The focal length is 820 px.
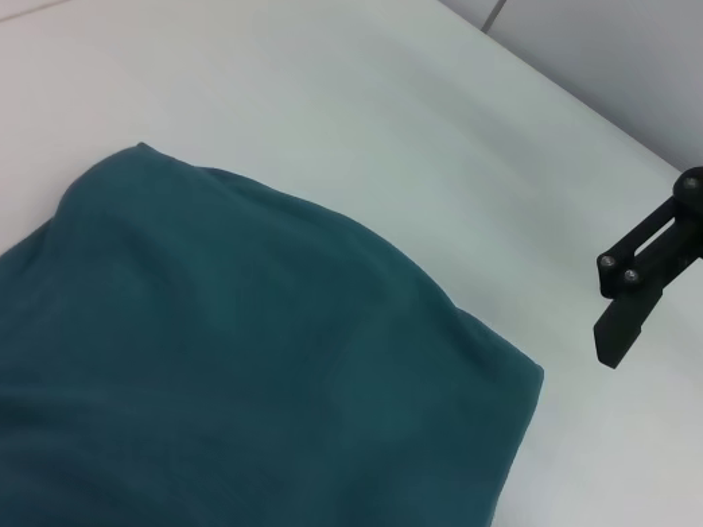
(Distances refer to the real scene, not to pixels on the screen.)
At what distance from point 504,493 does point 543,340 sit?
4.63 inches

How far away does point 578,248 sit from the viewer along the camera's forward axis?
553 mm

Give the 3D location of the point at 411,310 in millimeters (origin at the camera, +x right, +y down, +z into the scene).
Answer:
(26, 21, 356)

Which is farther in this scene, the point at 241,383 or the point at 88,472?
the point at 241,383

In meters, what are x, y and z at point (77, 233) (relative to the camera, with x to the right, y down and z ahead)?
(-0.111, -0.012, 0.335)

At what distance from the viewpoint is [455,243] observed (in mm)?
494

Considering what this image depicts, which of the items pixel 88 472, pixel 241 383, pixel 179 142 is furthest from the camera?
pixel 179 142

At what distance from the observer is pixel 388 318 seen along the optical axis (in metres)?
0.346

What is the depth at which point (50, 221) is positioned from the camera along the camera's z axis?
35.6 cm

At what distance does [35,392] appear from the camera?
27.8cm

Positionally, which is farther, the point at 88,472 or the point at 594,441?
the point at 594,441

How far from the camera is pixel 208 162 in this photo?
44.6 cm

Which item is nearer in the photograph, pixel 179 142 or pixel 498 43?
pixel 179 142

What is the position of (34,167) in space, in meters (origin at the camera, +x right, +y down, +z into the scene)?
(-0.148, -0.045, 0.387)

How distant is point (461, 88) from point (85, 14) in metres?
0.286

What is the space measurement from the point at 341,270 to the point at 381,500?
10.3 cm

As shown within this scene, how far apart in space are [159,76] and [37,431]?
271 mm

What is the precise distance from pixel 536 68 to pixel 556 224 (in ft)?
0.764

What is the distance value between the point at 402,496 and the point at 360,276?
3.85 inches

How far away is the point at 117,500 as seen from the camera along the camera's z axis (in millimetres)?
250

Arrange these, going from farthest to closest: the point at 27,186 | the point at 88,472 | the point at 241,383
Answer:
the point at 27,186 → the point at 241,383 → the point at 88,472

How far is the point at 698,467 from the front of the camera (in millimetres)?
447

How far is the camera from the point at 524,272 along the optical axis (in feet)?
1.653
